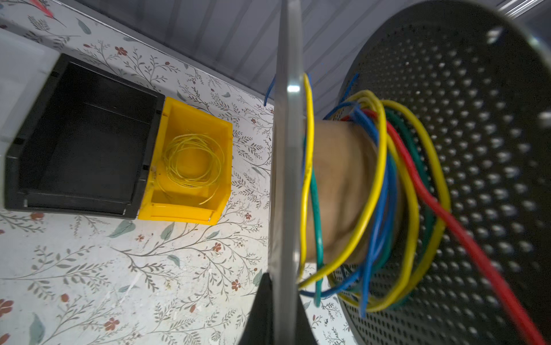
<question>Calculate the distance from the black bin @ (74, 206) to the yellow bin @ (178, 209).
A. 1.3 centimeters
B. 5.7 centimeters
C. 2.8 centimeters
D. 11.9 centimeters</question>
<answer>D.</answer>
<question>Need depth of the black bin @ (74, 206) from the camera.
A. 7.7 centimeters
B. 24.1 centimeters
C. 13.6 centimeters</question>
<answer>B.</answer>
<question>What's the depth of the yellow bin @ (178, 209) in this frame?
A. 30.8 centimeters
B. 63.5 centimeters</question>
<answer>A.</answer>
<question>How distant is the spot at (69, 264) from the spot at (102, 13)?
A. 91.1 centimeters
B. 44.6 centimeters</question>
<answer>B.</answer>
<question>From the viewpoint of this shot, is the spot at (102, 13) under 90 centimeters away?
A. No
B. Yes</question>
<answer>B.</answer>
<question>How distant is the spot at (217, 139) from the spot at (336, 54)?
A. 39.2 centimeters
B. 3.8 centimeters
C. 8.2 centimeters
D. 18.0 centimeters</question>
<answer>A.</answer>
